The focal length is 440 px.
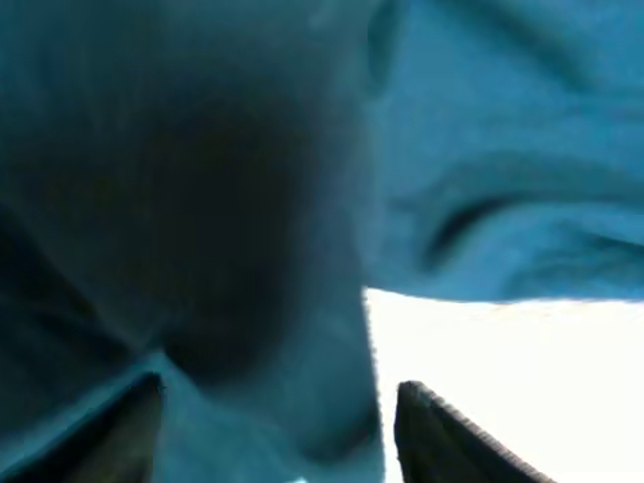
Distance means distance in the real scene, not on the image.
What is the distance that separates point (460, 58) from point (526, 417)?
0.13m

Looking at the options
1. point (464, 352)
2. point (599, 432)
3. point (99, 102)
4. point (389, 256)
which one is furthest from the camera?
point (599, 432)

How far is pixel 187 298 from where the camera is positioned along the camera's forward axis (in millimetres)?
109

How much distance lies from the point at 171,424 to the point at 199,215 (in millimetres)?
57

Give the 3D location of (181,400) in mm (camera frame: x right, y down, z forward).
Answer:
(-37, 42, 112)

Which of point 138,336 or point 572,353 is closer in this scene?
point 138,336

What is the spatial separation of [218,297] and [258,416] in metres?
0.04

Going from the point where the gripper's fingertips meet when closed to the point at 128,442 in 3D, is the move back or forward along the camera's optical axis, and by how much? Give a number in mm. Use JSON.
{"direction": "back", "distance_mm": 29}

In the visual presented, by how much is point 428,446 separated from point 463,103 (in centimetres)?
9.1

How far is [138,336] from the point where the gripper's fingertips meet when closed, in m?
0.04

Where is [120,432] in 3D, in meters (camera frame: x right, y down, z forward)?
(-0.031, 0.030, 0.064)

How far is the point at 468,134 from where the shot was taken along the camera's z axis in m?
0.13

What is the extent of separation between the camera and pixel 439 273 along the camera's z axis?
0.422 ft

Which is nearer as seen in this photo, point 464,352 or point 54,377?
point 54,377

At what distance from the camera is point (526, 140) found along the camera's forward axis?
135 mm

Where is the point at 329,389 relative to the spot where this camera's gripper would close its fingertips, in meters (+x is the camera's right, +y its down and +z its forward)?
(0.011, 0.009, 0.033)

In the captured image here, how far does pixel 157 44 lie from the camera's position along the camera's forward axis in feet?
0.31

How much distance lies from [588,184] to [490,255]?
4.2 cm

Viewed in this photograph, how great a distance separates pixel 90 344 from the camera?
4.00 inches

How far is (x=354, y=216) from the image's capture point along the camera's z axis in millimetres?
120

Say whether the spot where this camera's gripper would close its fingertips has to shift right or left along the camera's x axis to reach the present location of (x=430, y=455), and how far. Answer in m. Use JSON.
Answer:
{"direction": "right", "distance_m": 0.027}

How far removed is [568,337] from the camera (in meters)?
0.16

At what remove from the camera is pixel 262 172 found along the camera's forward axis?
0.357ft

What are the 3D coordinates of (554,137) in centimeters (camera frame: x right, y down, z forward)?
(7.0, -3.1, 13.8)

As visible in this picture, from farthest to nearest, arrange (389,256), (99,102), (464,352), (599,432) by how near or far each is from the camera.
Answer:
(599,432) → (464,352) → (389,256) → (99,102)

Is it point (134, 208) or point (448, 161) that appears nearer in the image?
point (134, 208)

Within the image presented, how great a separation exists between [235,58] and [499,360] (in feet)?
0.42
